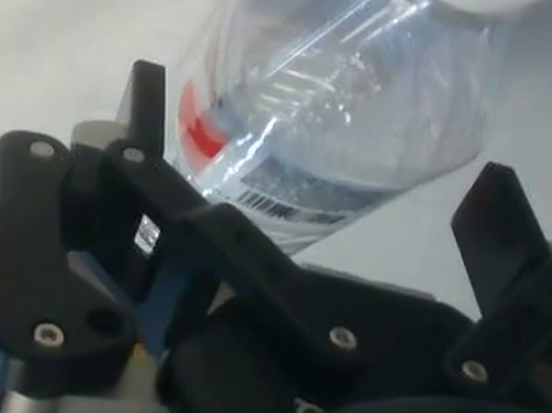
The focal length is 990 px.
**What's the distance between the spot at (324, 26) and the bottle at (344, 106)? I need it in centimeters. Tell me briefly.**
About 1.7 centimetres, straight-line.

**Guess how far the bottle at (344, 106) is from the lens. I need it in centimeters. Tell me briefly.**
21.5 centimetres or so.

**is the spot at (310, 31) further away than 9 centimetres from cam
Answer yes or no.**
Yes.

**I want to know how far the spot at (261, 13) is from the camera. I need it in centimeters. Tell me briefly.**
About 22.3 centimetres from the camera.

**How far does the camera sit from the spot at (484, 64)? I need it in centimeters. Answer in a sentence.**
Its depth is about 21.1 centimetres.

